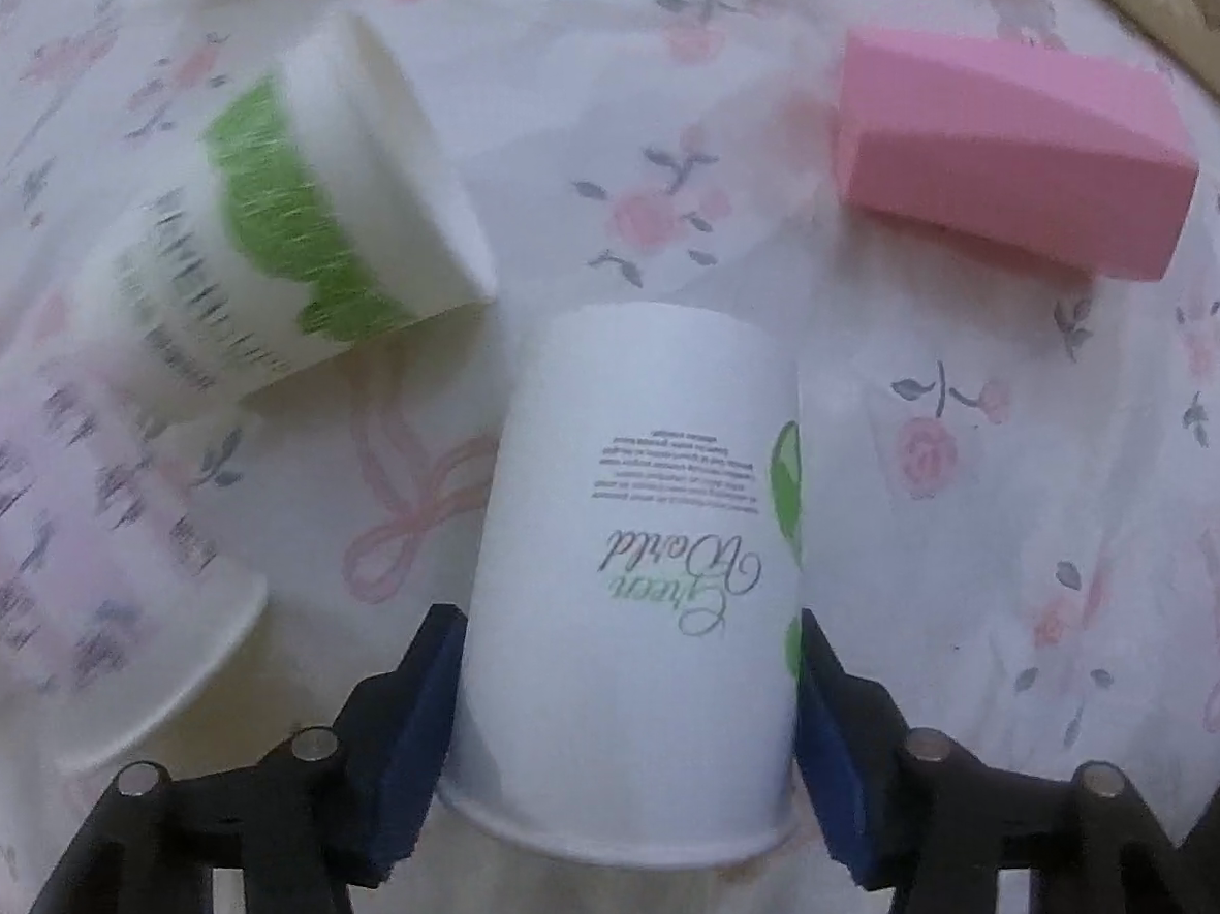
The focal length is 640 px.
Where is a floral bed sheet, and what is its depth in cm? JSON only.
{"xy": [975, 519], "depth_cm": 15.6}
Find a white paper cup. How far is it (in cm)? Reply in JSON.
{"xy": [646, 562], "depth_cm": 8.7}
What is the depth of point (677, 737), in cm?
8.0
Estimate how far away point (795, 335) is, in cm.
16.1
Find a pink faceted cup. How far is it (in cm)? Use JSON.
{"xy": [1008, 148], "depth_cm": 12.0}
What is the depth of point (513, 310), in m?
0.153
